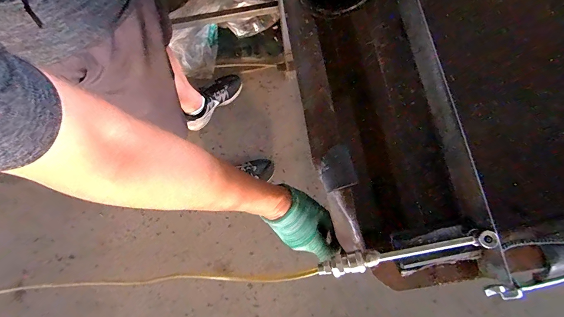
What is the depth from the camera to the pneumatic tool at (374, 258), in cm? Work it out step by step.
Opposite edges: (318, 269), (497, 236)
Real size across the view ≈ 19.0 cm
Size in pixels = √((497 − 318)² + (269 − 236)²) = 182 px
Focal length ≈ 300 px
Depth = focal length × real size / size in pixels = 300 × 19.0 / 182 = 31.3 cm
